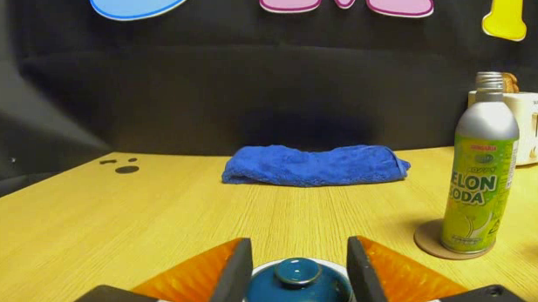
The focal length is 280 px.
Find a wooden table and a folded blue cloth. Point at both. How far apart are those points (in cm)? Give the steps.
Wooden table: at (92, 230), depth ≈ 24.5 cm
Folded blue cloth: at (313, 166), depth ≈ 47.9 cm
Gap in the image plane ≈ 28.2 cm
Depth gap = 47.9 − 24.5 = 23.4 cm
Total distance = √(gap in the image plane² + depth gap²) = √(28.2² + 23.4²) = 36.6 cm
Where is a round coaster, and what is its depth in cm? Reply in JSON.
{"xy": [426, 241], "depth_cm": 23.6}
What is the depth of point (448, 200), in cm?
22.5
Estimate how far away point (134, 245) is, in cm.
23.2
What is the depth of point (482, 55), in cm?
51.6
